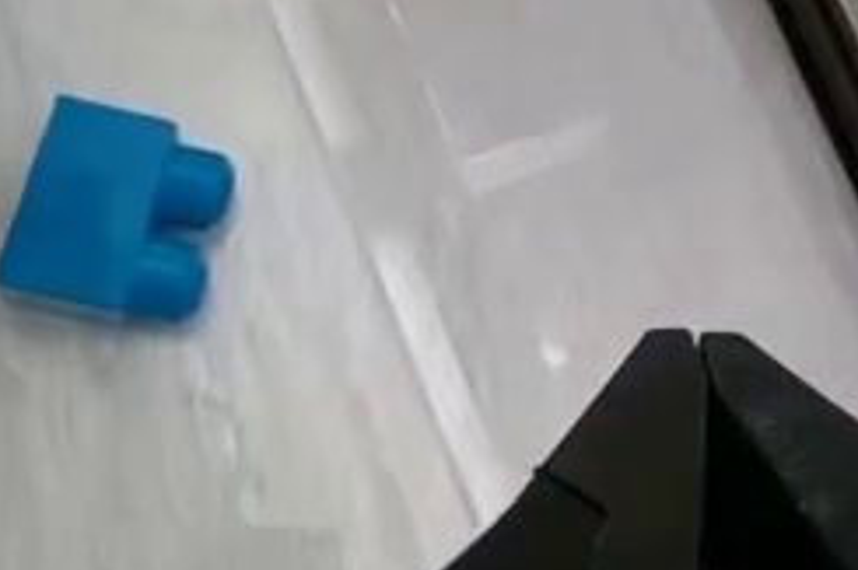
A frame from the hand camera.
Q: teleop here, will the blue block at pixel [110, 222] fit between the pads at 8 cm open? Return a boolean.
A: True
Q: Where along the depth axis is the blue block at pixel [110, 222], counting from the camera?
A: Depth: 13.9 in.
